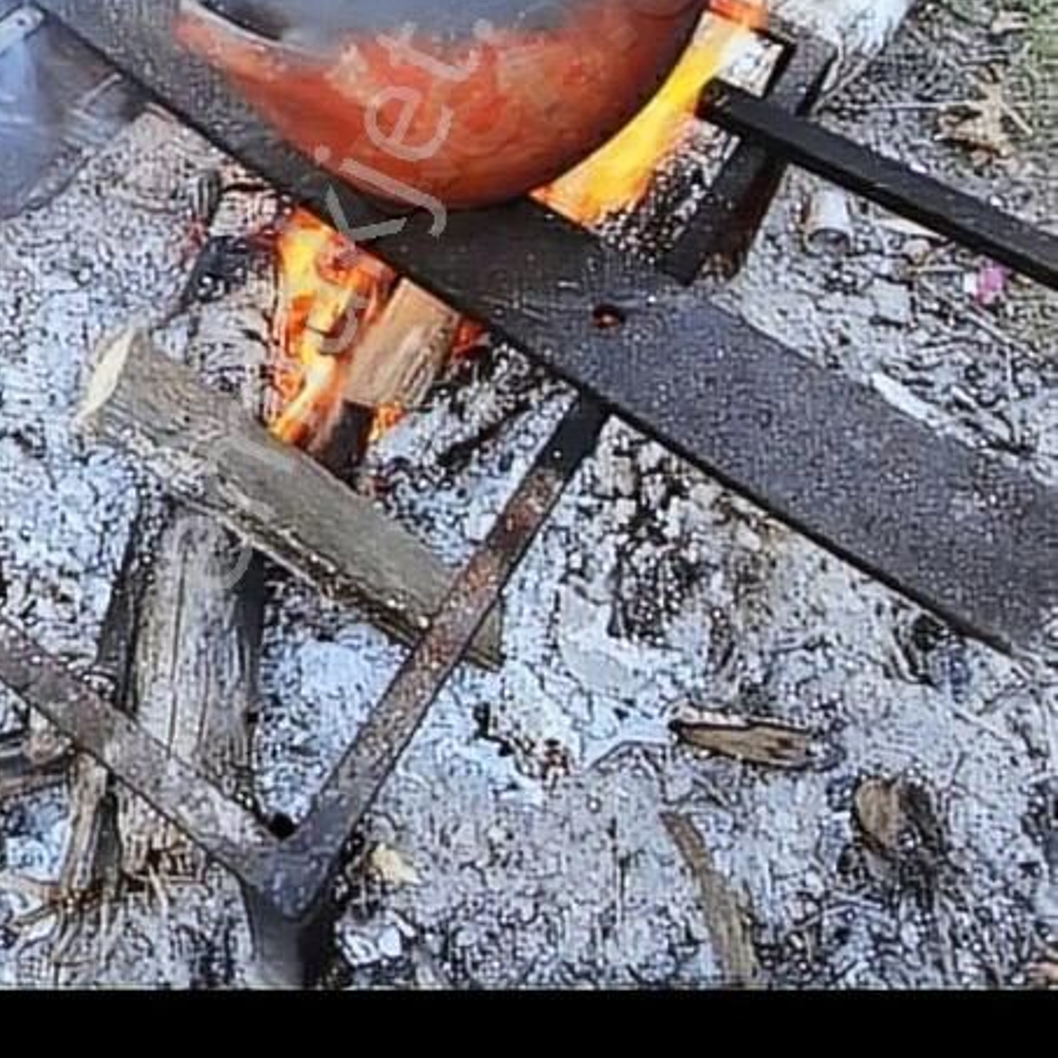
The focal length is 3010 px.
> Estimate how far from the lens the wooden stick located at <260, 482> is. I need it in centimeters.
Approximately 136.9 cm
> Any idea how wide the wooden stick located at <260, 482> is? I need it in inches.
Approximately 1.6 in
